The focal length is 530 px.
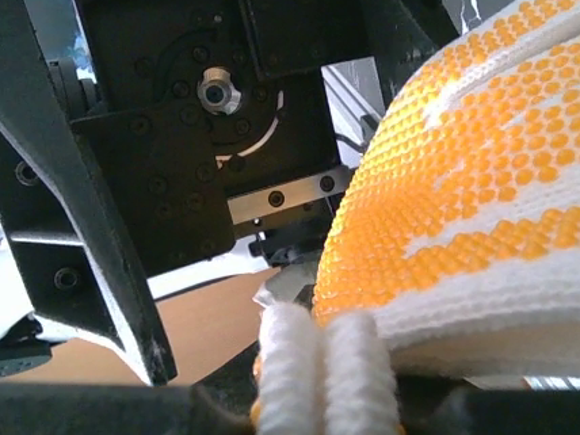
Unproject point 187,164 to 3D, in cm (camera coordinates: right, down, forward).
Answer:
(-3.1, -1.6, 16.8)

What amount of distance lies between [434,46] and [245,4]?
0.203 ft

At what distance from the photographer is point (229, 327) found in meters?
1.157

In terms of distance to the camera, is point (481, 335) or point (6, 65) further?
point (6, 65)

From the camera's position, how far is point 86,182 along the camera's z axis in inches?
4.30

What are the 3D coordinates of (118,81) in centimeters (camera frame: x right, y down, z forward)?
(-5.3, -4.2, 17.1)

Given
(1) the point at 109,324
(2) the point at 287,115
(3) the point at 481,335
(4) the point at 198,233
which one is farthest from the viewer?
(2) the point at 287,115

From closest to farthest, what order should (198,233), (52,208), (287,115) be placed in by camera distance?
(52,208), (198,233), (287,115)

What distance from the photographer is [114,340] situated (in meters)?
0.112

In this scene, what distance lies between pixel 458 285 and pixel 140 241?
0.109 metres

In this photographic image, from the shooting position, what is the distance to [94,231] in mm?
102

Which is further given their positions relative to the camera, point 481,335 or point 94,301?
point 94,301

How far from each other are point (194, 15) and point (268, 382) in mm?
137

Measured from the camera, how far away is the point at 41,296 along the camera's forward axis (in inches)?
5.93

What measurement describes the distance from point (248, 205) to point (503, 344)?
0.113 metres

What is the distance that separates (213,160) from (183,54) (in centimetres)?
3.7

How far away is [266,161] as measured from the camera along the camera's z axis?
0.192 m

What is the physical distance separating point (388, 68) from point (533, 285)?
118 millimetres

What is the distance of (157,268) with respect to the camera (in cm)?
16.6

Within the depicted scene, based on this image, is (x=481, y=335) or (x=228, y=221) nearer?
(x=481, y=335)

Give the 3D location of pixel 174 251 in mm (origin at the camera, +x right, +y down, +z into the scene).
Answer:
(-35, 10, 168)

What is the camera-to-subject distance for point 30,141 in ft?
0.377

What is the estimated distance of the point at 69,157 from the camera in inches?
4.45
